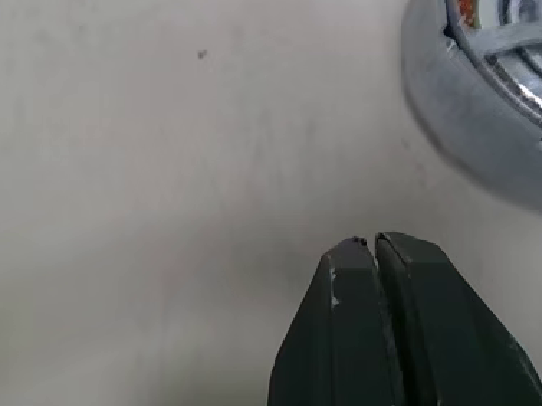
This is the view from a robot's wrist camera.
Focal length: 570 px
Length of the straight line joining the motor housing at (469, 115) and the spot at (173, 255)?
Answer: 0.081 m.
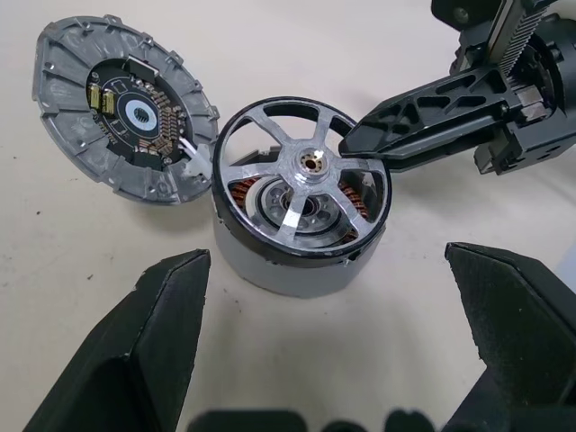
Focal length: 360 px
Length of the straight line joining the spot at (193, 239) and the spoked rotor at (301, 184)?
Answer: 0.071 m.
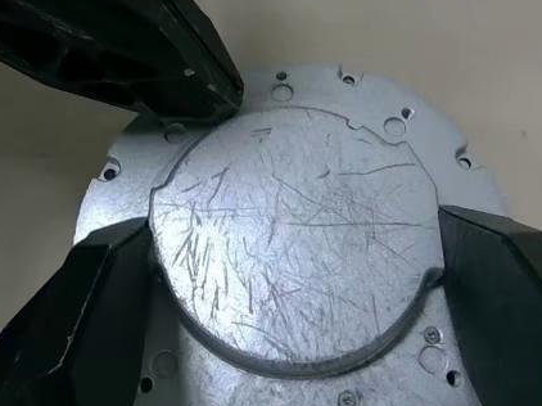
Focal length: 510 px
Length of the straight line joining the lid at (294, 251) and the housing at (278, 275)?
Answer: 0.006 m.
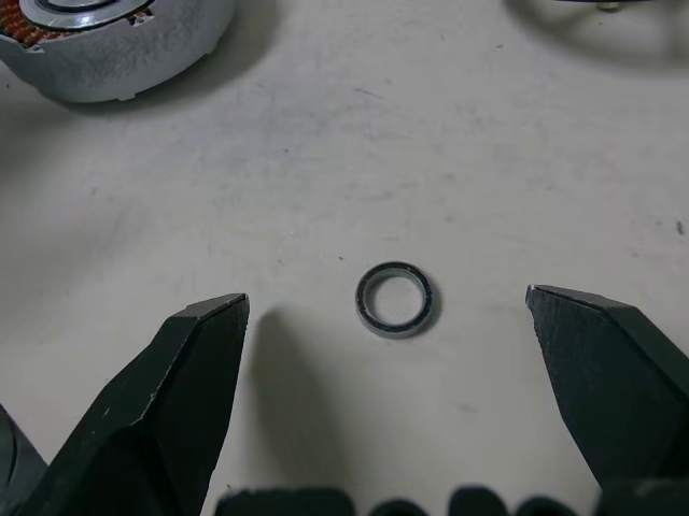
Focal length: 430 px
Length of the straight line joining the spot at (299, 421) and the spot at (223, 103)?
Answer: 0.110 m.
